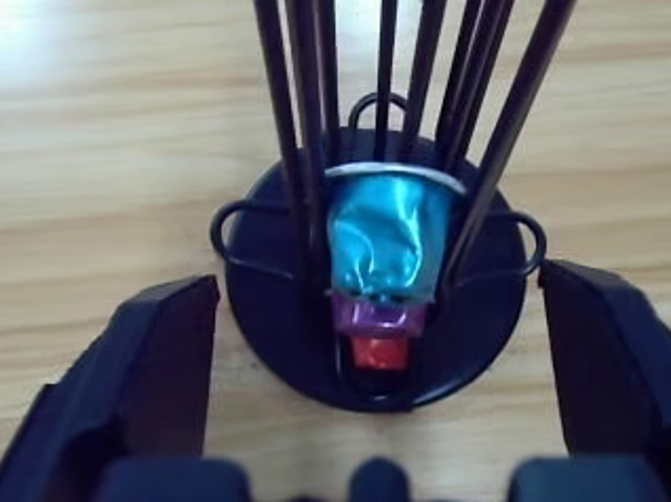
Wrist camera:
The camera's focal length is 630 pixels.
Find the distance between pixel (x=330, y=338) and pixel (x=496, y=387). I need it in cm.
6.2 centimeters
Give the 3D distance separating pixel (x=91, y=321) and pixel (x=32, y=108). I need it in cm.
9.4 centimeters
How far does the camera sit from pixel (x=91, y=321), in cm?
23.0 centimeters
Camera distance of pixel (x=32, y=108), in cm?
26.4 centimeters
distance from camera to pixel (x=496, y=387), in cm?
21.8 centimeters
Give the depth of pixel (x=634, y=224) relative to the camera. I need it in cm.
24.1 centimeters
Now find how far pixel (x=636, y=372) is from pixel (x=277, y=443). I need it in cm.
15.3 centimeters
